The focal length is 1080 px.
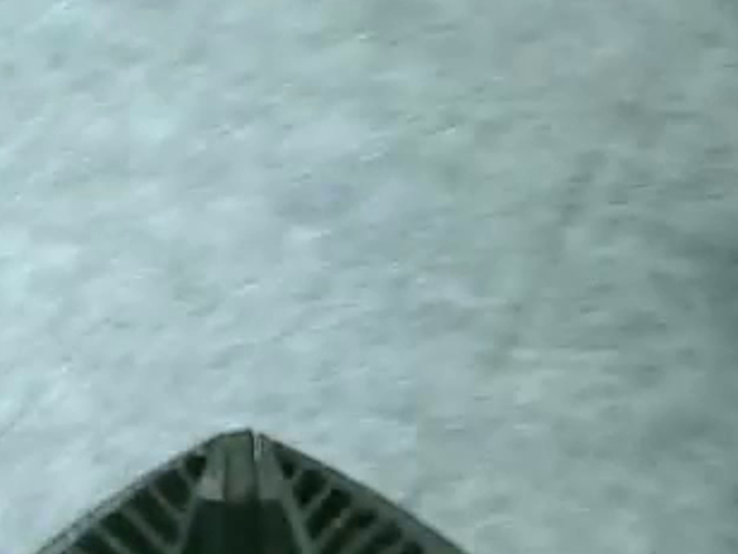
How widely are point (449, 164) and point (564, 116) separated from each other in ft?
0.104

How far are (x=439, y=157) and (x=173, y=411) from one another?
0.321 feet

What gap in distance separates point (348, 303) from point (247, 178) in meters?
0.044

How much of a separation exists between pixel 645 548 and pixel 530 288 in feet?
0.227

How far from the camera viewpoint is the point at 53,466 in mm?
291

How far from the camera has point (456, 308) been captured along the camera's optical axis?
0.918ft

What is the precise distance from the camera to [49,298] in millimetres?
295

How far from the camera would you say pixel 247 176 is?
29.0 cm

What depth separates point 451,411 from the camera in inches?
10.93

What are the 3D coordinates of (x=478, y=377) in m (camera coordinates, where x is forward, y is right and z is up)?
(0.278, 0.028, -0.026)

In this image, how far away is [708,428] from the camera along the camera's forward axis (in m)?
0.270

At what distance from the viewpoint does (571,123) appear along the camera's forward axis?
0.280 metres

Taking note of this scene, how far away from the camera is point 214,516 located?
11.9cm

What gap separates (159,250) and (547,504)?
0.122 meters

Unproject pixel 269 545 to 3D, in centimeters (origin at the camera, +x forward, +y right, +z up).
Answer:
(12.1, -1.1, -3.0)

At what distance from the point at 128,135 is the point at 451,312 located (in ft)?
0.332

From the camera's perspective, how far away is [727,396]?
0.270 meters

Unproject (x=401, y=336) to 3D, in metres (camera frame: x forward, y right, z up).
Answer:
(0.281, 0.008, -0.016)
